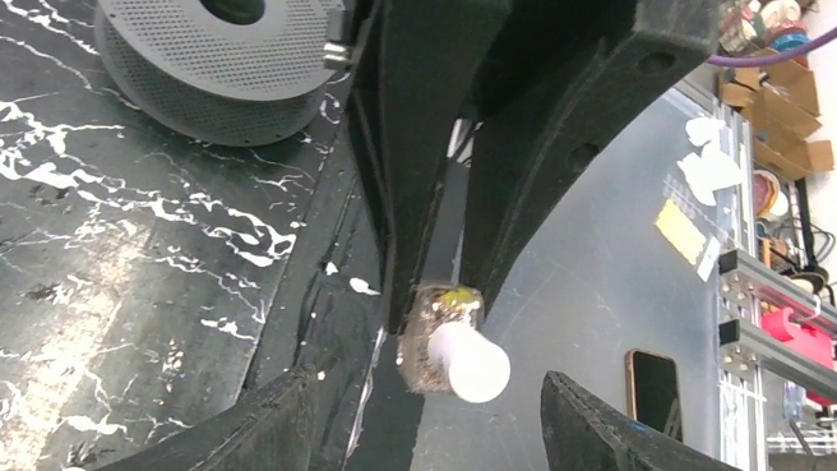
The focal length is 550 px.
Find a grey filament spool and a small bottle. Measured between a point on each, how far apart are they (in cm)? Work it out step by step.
Grey filament spool: at (212, 60), depth ≈ 41.9 cm
Small bottle: at (453, 363), depth ≈ 13.7 cm
Offset in the image plane ≈ 26.9 cm
Depth offset = 41.9 - 13.7 = 28.2 cm
Total distance = √(offset in the image plane² + depth offset²) = √(26.9² + 28.2²) = 39.0 cm
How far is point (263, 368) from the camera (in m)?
0.438
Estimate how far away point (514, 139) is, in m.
0.154
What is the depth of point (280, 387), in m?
0.122
